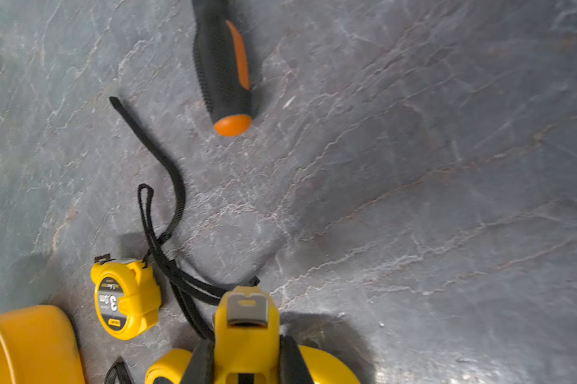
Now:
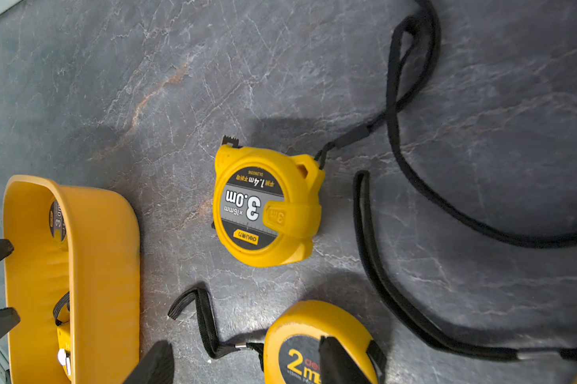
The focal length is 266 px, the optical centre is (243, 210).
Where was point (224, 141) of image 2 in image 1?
[98, 259]
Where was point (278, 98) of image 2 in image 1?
[126, 221]
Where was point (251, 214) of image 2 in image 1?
[113, 307]
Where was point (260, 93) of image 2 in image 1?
[118, 218]
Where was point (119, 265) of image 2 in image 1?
[59, 363]
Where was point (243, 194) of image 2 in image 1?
[107, 295]
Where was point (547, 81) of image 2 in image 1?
[225, 199]
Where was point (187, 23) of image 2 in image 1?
[69, 178]
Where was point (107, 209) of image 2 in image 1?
[41, 322]
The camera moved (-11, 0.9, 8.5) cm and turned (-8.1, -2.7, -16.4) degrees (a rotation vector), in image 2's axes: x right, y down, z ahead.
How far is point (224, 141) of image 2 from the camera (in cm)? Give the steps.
In image 1: (98, 259)
Lens distortion: small
With the camera's turn undone = (98, 259) rotated by (8.1, 2.7, 16.4) degrees = (112, 181)
Shift in x = 112 - 224 = -112 px
Pixels from centre = 112 - 243 = -131 px
Depth = (focal length × move right - pixels from centre × move ahead) / shift = (266 × (-11) - (-131) × 8.5) / (-112) = (-2926 - (-1113.5)) / (-112) = -1812.5 / (-112) = 16.2 cm
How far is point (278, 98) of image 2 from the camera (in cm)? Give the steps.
In image 1: (126, 221)
Lens distortion: small, but non-square pixels can throw off triangulation
Depth by eye ≈ 16.0 cm
